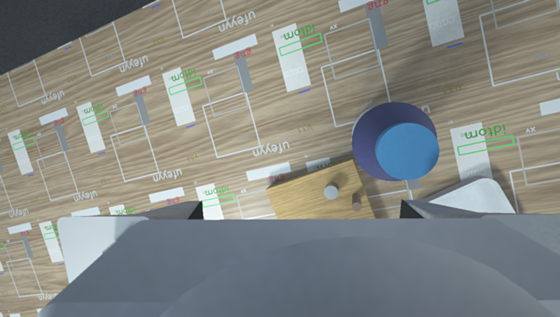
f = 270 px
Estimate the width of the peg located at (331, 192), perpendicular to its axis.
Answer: About 1.5 centimetres
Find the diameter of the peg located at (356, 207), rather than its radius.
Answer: About 1.0 centimetres
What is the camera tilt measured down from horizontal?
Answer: About 73 degrees
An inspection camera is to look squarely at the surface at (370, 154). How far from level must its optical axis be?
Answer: About 23 degrees
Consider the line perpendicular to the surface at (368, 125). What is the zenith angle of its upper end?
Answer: About 67 degrees
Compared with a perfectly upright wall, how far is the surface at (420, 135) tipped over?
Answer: About 90 degrees
